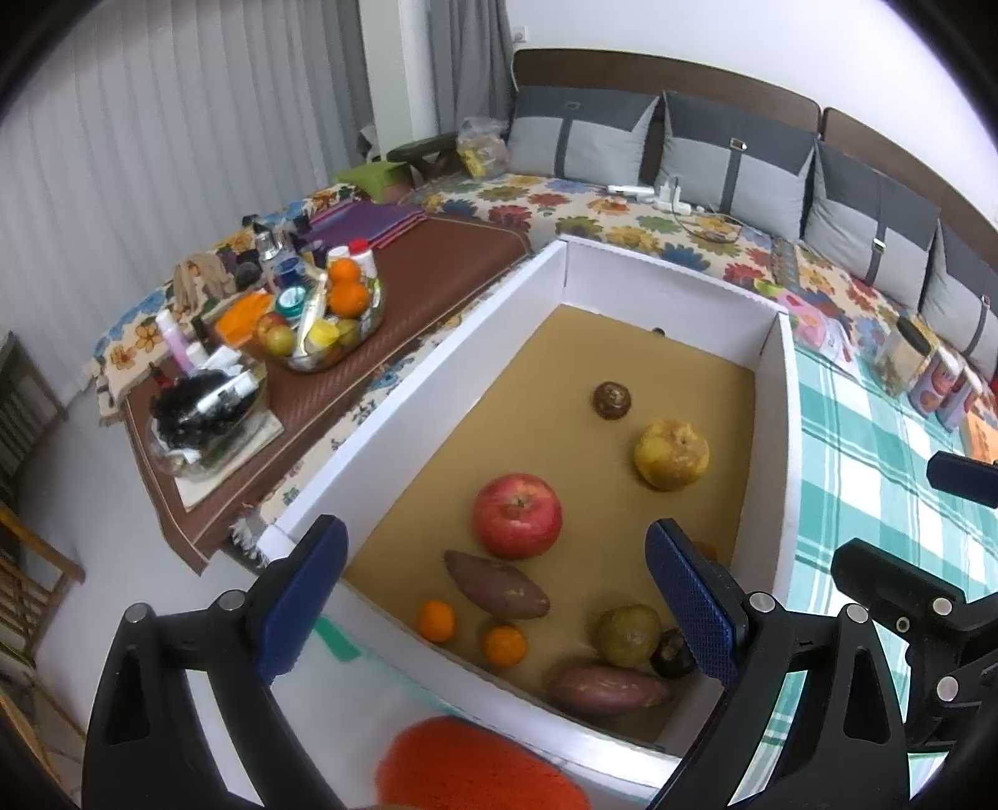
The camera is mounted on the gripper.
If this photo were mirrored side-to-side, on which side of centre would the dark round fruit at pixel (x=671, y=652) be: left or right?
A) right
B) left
B) left
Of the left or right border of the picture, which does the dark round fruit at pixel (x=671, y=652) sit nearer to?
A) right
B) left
A) right
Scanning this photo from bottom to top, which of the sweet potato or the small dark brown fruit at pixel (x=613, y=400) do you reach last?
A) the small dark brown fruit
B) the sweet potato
A) the small dark brown fruit
